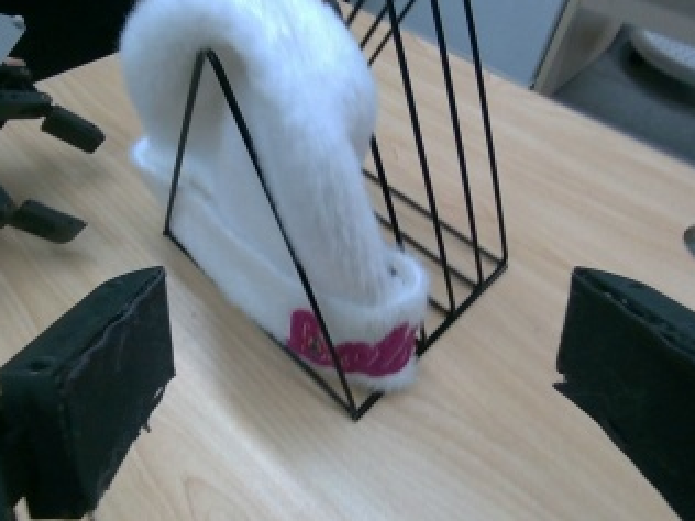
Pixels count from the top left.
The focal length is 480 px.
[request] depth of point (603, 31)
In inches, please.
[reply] Point (603, 31) sits about 62.9 inches away.
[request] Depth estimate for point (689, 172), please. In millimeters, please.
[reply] Point (689, 172) sits about 429 millimeters away.
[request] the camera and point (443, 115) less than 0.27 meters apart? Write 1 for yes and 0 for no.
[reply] 0
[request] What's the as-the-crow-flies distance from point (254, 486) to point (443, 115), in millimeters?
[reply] Roughly 360 millimeters in a straight line.
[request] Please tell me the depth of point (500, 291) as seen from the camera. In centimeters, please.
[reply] Somewhere near 33.2 centimeters.
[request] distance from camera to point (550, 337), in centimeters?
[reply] 31.3 centimeters, roughly.
